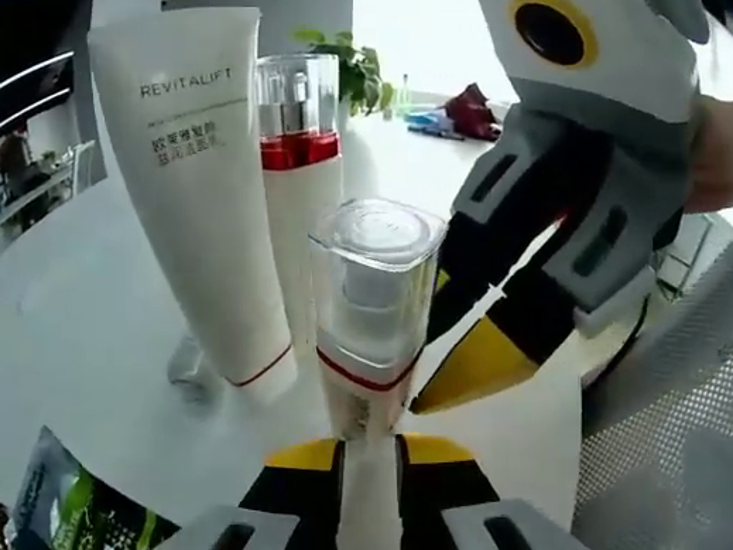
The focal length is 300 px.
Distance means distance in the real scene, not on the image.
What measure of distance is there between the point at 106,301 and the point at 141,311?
6.4 centimetres

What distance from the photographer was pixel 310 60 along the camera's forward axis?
100 millimetres

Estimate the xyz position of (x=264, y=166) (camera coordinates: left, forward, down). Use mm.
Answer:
(41, 110, -45)

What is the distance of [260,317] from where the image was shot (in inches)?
4.78

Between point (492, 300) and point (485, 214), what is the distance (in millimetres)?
146

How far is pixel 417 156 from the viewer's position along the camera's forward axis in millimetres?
611

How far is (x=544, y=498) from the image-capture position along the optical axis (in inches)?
4.11

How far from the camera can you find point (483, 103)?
0.92 metres

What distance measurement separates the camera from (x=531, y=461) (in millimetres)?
124

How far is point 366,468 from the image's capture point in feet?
0.41

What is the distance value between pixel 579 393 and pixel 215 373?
0.25m

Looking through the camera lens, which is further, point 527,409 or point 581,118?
point 527,409

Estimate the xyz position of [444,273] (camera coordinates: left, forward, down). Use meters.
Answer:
(-0.031, 0.116, -0.001)

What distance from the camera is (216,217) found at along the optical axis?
0.09 m

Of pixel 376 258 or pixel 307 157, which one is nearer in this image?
pixel 376 258

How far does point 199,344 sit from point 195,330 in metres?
0.01

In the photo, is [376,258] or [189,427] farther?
[189,427]

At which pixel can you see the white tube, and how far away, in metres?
(198,185), 0.079 metres
